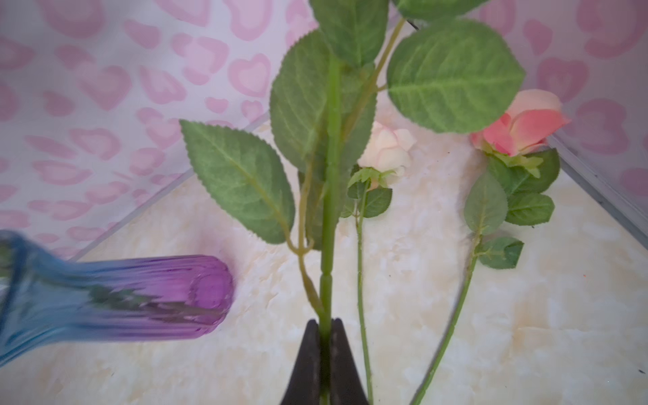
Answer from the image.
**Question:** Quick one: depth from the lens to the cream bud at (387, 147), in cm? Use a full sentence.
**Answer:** The camera sees the cream bud at (387, 147) at a depth of 27.3 cm.

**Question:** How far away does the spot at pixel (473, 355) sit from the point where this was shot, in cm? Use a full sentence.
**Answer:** The estimated depth of the spot at pixel (473, 355) from the camera is 22.7 cm.

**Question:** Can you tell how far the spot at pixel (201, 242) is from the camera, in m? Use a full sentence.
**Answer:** The spot at pixel (201, 242) appears at a camera distance of 0.391 m.

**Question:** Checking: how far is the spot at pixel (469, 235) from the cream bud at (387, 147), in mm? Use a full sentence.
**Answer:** The real-world distance between the spot at pixel (469, 235) and the cream bud at (387, 147) is approximately 132 mm.

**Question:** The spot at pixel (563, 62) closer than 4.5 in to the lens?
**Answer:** No.

